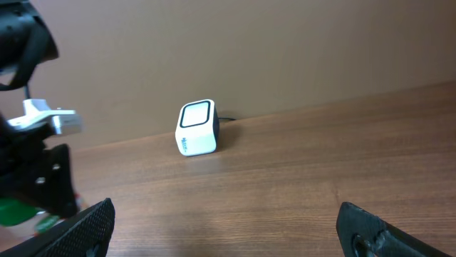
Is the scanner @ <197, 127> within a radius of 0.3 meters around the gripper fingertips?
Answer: nope
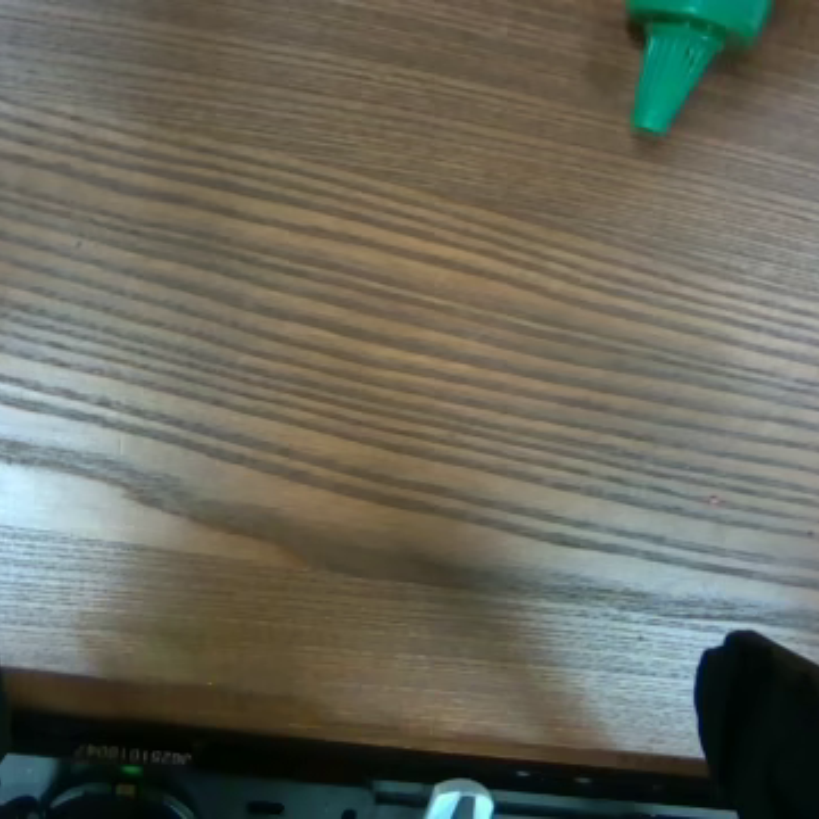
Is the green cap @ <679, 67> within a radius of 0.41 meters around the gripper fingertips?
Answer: yep
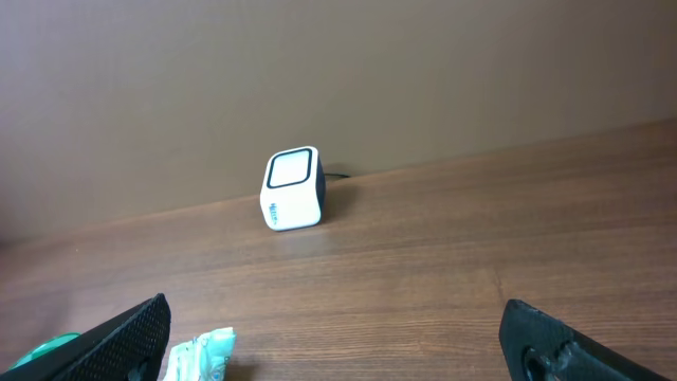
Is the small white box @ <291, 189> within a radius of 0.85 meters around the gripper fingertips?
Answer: yep
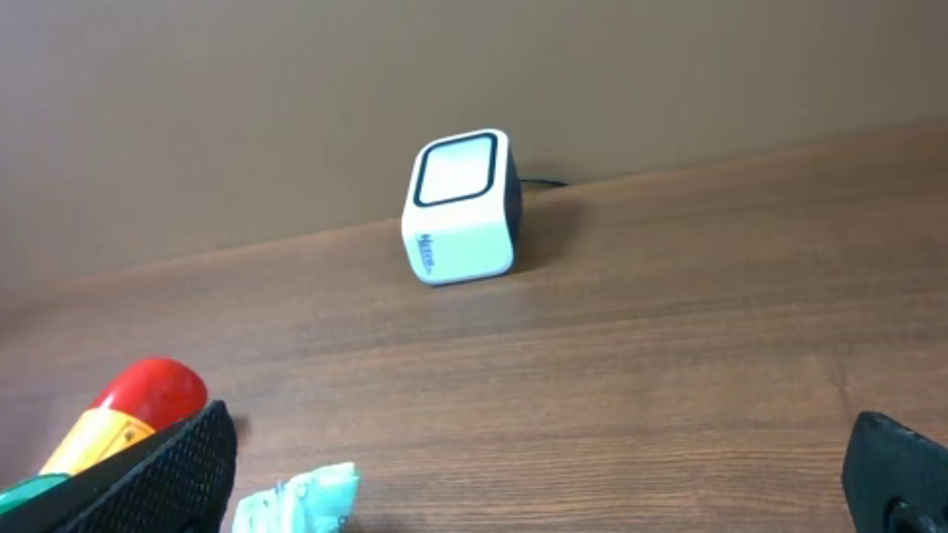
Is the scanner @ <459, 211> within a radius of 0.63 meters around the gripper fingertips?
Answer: yep
